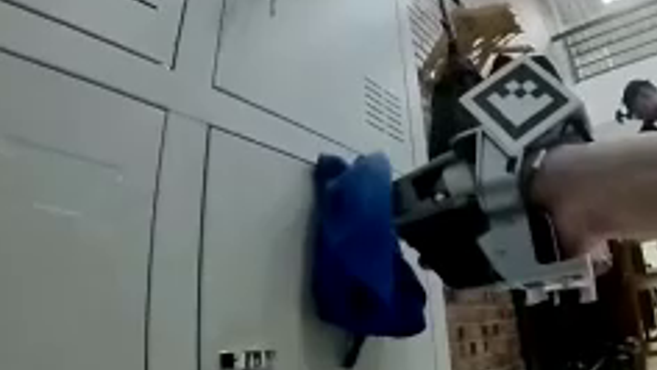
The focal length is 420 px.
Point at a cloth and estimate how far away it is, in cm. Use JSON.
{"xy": [368, 293], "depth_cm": 30.2}
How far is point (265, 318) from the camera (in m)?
0.280
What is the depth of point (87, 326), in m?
0.184
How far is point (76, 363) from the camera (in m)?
0.175
